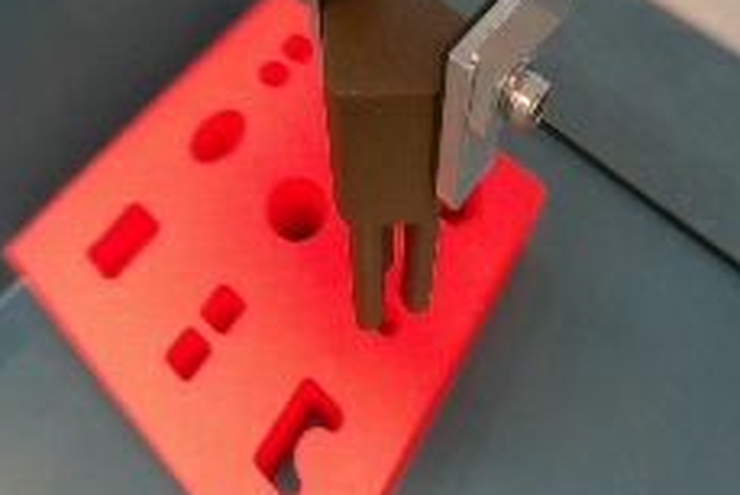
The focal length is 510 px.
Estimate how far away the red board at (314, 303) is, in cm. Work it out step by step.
Actual span ~ 22.7 cm
Opposite edges: (135, 124), (428, 417)
Span in the image = sqrt((428 - 135)**2 + (417 - 124)**2) = 414 px
Distance from the camera = focal length * actual span / span in the image = 510 * 22.7 / 414 = 28.0 cm
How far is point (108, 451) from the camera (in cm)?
28.9
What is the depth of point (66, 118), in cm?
32.8
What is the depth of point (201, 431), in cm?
24.6
